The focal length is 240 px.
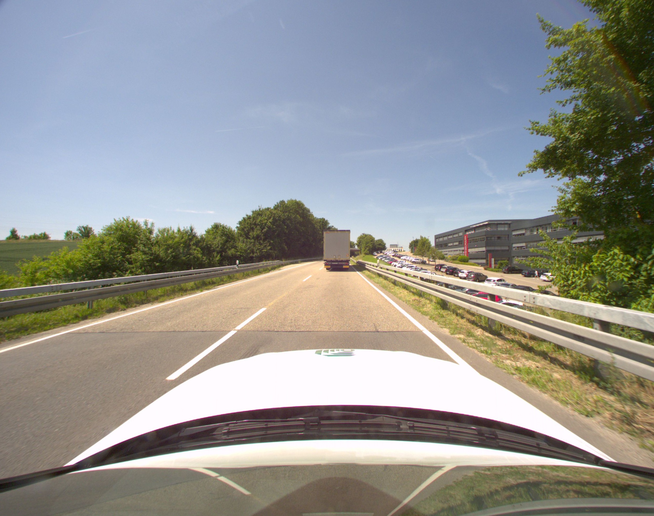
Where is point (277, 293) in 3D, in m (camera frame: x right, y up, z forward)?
(-2.30, -1.56, 10.34)

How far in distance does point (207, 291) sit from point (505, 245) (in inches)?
3313

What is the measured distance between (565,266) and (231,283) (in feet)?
50.5

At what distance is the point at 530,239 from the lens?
55.9 metres

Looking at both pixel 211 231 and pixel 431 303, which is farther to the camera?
pixel 211 231

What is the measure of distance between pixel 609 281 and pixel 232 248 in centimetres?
3892

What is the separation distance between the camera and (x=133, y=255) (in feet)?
72.3

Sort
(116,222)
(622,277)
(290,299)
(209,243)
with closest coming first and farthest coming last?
1. (622,277)
2. (290,299)
3. (116,222)
4. (209,243)

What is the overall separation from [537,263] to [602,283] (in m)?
4.07

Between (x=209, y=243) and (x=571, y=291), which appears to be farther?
(x=209, y=243)

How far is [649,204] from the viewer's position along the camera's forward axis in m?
6.01

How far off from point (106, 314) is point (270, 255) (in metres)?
40.0

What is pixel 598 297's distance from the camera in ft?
19.6

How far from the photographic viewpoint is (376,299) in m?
8.80

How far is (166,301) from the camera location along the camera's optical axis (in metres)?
9.00

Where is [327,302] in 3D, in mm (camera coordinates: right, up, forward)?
(-146, -1546, 8300)

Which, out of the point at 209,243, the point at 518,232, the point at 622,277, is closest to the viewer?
the point at 622,277

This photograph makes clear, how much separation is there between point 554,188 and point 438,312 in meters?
7.01

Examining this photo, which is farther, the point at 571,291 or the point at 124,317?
the point at 124,317

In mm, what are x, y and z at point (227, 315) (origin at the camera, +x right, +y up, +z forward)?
(-2820, -1569, 6619)

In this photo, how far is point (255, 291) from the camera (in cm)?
1135

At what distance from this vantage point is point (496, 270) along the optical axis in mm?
58003

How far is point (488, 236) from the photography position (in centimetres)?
7358
